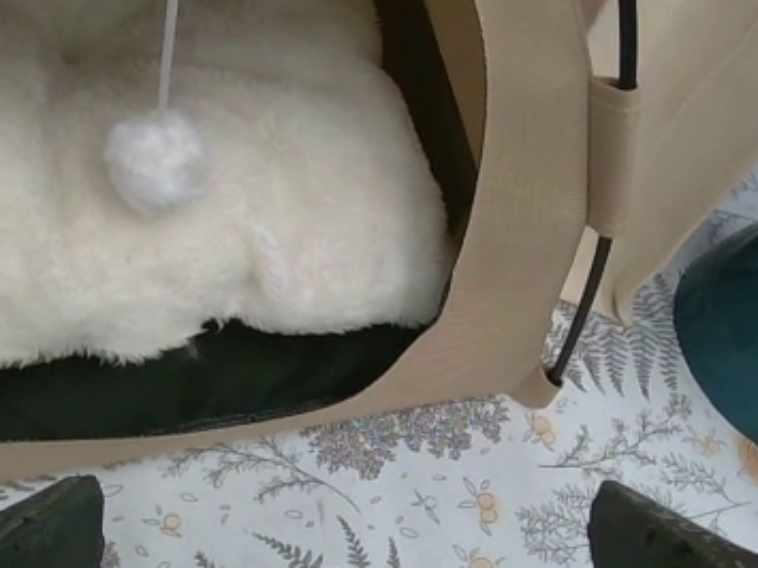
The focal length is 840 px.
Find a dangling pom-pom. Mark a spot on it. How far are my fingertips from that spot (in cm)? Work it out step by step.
Where the fingertips would meet: at (340, 498), depth ≈ 14.9 cm
Dangling pom-pom: at (156, 148), depth ≈ 30.5 cm
Forward = object depth - fingertip depth = 30.5 - 14.9 = 15.6 cm
Right of the fingertips ≈ -6.9 cm
Down from the fingertips ≈ -10.8 cm
Distance = √(forward² + right² + down²) = √(15.6² + (-6.9)² + (-10.8)²) = 20.2 cm
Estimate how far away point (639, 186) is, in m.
0.450
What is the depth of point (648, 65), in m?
0.404
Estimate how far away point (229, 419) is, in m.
0.408
